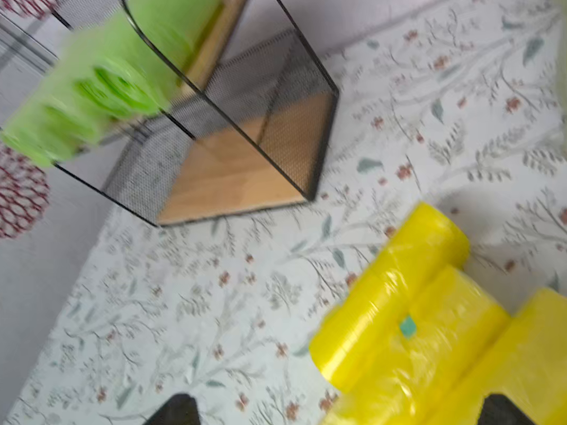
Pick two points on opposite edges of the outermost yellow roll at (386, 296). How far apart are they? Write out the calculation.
Actual span ≈ 13.4 cm
Edge pixels: (321, 373), (451, 221)
Apparent span = sqrt((451 - 321)^2 + (373 - 221)^2) = 200 px
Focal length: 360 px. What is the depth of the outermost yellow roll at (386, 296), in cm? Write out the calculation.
Distance from the camera = focal length * actual span / apparent span = 360 * 13.4 / 200 = 24.1 cm
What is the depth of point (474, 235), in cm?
28.2
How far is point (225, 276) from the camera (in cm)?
42.2
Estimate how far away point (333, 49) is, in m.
0.54
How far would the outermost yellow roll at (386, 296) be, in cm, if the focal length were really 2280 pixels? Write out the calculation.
Distance from the camera = focal length * actual span / apparent span = 2280 * 13.4 / 200 = 152.8 cm
